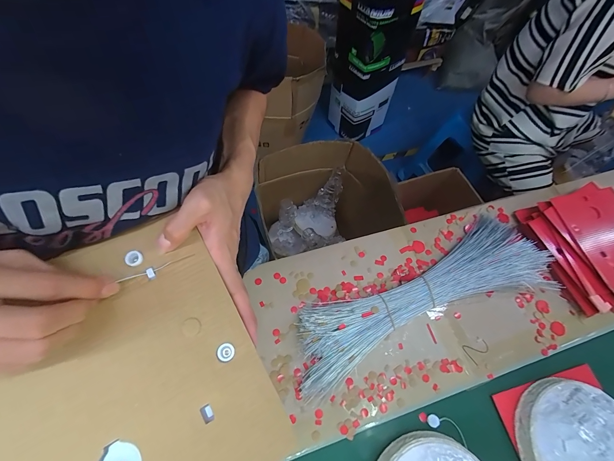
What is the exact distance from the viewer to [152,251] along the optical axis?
24.0 cm

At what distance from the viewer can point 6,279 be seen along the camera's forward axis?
0.169 m

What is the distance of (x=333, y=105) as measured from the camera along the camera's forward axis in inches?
65.60

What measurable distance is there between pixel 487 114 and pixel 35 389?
132.2 cm

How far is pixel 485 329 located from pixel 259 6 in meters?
0.640

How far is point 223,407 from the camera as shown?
0.204 meters

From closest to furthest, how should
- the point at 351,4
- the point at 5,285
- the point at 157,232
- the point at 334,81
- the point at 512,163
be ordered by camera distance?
1. the point at 5,285
2. the point at 157,232
3. the point at 512,163
4. the point at 351,4
5. the point at 334,81

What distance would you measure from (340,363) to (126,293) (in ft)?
1.284

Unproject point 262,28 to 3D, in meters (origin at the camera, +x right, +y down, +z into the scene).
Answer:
(-0.037, -0.168, 0.236)

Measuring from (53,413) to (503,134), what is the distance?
1.288 metres

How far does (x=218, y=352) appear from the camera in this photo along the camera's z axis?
0.216 metres

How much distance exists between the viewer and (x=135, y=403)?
20.2 centimetres

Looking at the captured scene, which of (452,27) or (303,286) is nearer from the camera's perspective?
(303,286)

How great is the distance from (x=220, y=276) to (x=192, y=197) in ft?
0.227

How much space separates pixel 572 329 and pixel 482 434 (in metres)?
0.278

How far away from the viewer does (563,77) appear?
78.3cm

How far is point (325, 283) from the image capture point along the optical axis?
586mm

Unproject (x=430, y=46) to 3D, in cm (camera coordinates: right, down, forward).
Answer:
(88.3, -131.0, 201.8)

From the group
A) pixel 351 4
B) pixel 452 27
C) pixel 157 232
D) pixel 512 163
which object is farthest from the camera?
pixel 452 27

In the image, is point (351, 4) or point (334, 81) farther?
point (334, 81)

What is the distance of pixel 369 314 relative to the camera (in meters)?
0.532

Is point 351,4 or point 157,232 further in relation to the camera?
point 351,4

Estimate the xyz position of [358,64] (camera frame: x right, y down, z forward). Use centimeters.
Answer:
(24.2, -78.4, 133.5)
